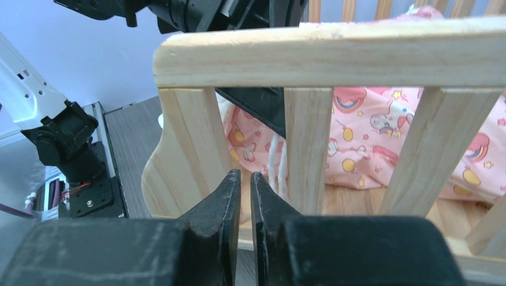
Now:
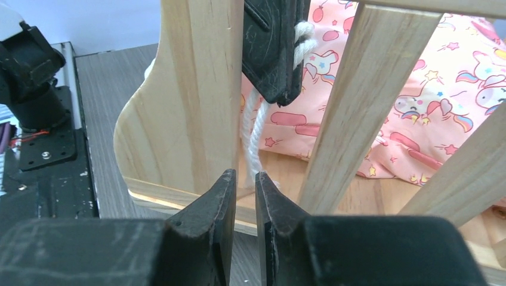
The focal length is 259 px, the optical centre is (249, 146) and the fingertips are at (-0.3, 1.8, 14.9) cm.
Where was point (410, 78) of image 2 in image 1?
[377, 100]
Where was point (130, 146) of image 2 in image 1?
[154, 191]
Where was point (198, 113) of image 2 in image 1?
[198, 163]
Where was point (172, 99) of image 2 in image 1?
[178, 156]
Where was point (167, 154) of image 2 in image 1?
[182, 193]
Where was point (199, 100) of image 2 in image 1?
[197, 155]
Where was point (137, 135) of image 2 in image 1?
[157, 183]
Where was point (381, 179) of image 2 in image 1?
[371, 189]
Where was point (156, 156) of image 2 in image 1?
[174, 196]
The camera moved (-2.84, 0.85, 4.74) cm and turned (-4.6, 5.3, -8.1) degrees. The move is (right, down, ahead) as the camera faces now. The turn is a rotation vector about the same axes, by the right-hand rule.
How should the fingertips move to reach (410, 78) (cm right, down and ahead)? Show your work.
Same point in image 1: (377, 100)
Lens distortion: small
Corrected for the turn = (377, 100) rotated by (4.6, -5.3, 8.1) degrees = (356, 97)
Disparity in x = 356 − 410 = -54 px
Pixels from centre = 356 − 249 = 107 px
Depth = (focal length × move right − pixels from centre × move ahead) / disparity = (259 × (-2.84) − 107 × 4.74) / (-54) = (-735.56 − 507.18) / (-54) = -1242.74 / (-54) = 23.0 cm
Right of the camera ≈ 14.5 cm
Down from the camera ≈ -6.1 cm
Offset = (right, down, depth) − fingertips = (14.5, -6.1, 23.0) − (-0.3, 1.8, 14.9) = (14.8, -7.9, 8.1) cm
Between the fingers? no
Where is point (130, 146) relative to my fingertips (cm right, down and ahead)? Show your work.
Same point in image 1: (154, 191)
Lens distortion: small
Corrected for the turn = (154, 191) rotated by (4.6, -5.3, 8.1) degrees = (123, 155)
Disparity in y = 155 − 146 = 9 px, too small to triangulate
Depth by eye ≈ 18.0 cm
Right of the camera = (x − centre x) × depth / focal length = (130 − 249) × 18.0 / 259 = -8.3 cm
Down from the camera = (y − centre y) × depth / focal length = (146 − 146) × 18.0 / 259 = 0.0 cm
Offset = (right, down, depth) − fingertips = (-8.3, 0.0, 18.0) − (-0.3, 1.8, 14.9) = (-8.0, -1.8, 3.1) cm
Between the fingers? no
